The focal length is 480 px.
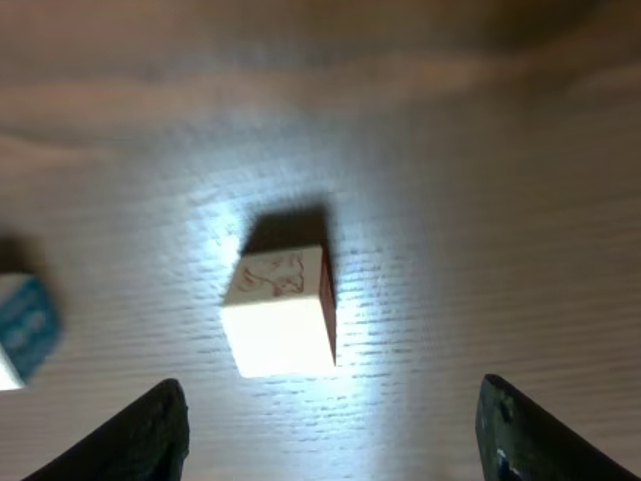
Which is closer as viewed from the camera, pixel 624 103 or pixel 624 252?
pixel 624 103

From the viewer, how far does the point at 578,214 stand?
6.25 inches

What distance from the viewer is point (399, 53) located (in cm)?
13.8

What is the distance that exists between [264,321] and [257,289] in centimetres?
1.1

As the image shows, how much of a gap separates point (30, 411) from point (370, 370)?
155mm

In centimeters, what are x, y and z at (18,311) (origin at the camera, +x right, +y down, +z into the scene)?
(-10.7, 2.5, 16.8)

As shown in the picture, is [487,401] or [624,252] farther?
[624,252]

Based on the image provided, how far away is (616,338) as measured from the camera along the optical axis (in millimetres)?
182

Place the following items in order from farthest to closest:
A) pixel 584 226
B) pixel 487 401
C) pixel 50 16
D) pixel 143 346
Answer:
pixel 143 346 > pixel 584 226 > pixel 50 16 > pixel 487 401

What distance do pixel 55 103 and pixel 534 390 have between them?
0.207 metres

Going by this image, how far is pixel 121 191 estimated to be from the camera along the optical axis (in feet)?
0.530

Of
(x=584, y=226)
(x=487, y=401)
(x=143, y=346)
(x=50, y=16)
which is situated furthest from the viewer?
(x=143, y=346)

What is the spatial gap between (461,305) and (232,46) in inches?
4.70

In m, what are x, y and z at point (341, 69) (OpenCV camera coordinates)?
(0.006, -0.051, 0.141)

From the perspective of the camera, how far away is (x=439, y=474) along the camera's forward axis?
22.3cm

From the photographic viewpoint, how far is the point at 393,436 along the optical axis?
0.695ft

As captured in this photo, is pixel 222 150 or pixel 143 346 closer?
pixel 222 150

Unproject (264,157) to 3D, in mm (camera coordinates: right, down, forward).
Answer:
(-18, -27, 154)

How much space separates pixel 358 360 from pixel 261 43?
0.123m

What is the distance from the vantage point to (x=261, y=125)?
0.490 ft

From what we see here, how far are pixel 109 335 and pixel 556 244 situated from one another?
0.173 metres

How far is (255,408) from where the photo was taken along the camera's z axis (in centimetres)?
20.7

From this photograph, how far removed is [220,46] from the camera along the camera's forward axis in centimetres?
13.9
